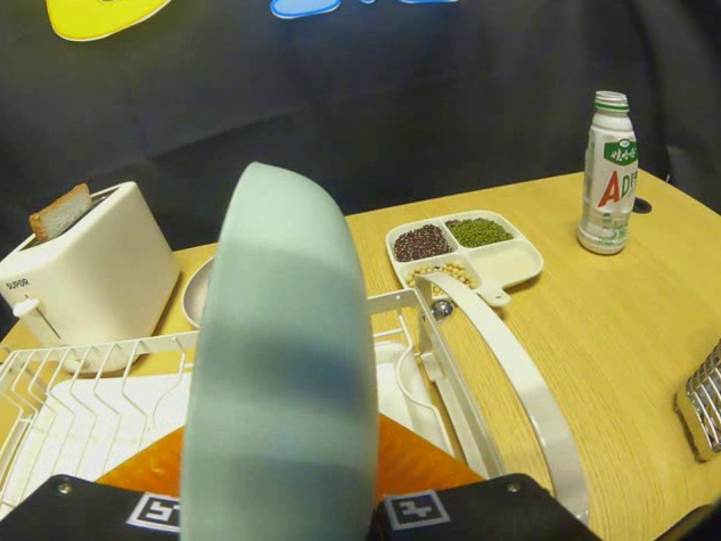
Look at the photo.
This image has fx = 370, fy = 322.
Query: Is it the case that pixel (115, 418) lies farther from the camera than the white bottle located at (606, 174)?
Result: Nope.
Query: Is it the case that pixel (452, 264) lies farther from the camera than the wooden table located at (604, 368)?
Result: Yep.
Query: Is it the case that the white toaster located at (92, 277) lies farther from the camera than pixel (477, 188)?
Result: Nope.
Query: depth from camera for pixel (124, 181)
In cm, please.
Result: 51 cm.
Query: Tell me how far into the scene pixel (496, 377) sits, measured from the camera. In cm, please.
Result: 26 cm.
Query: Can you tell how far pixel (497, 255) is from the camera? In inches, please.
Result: 15 in.
